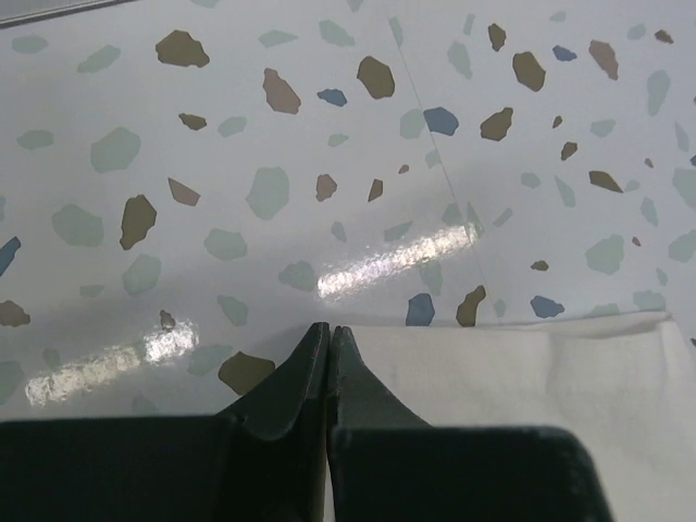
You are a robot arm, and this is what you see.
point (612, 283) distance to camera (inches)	7.4
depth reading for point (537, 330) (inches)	7.1
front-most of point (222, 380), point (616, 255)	point (222, 380)
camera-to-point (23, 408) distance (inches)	5.7
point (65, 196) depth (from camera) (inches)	6.0
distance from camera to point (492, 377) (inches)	6.8
